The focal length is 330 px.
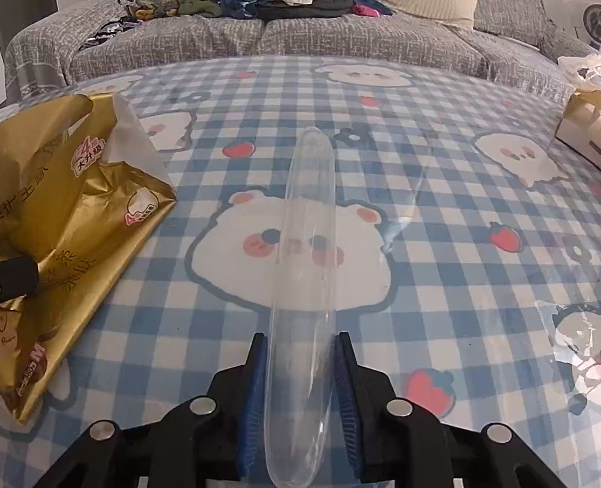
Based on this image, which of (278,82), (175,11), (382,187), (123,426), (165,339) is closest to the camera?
(123,426)

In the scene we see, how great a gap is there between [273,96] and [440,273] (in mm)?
227

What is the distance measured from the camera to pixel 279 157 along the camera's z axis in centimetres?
22.1

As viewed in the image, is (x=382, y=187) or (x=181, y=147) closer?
(x=382, y=187)

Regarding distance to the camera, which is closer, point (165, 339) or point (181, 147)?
point (165, 339)

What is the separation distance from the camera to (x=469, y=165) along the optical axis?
23.0 cm

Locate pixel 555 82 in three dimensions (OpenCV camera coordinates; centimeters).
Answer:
(83.0, -55.0, 75.4)

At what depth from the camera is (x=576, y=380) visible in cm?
11.5

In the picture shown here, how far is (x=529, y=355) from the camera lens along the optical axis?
0.127m

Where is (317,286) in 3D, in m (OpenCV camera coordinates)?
(0.008, 0.019, 0.151)

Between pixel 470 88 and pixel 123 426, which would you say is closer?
pixel 123 426

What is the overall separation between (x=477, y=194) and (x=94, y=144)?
247mm

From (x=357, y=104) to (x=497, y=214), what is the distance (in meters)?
0.163

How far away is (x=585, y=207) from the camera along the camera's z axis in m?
0.209

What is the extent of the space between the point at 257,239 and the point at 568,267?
19.7 centimetres

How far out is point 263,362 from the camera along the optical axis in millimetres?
103

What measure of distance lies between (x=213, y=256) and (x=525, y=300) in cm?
16.8

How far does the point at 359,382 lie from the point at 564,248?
0.634 feet

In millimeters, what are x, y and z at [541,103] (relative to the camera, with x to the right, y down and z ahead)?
(365, -222, 375)

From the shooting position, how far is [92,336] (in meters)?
0.130

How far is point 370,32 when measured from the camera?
2.493 feet

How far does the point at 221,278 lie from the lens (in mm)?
155

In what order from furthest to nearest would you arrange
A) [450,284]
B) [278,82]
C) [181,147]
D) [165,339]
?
[278,82]
[181,147]
[450,284]
[165,339]
